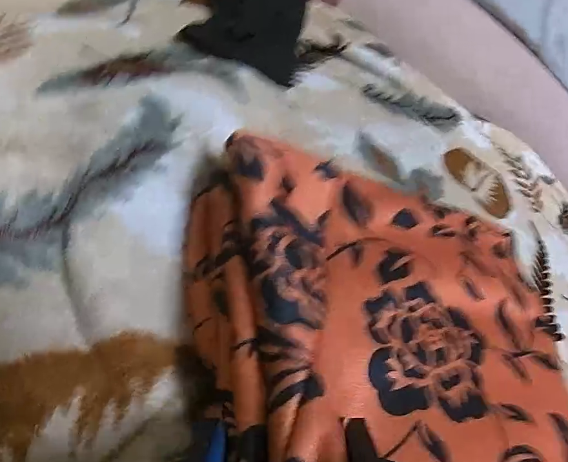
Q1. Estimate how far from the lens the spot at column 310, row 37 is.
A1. That's 44.4 centimetres.

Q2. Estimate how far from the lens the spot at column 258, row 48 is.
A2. That's 36.2 centimetres.

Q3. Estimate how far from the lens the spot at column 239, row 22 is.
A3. That's 36.3 centimetres.

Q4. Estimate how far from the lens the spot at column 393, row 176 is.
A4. That's 35.1 centimetres.

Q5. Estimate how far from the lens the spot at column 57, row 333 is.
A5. That's 13.1 centimetres.

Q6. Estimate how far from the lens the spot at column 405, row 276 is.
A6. That's 17.4 centimetres.

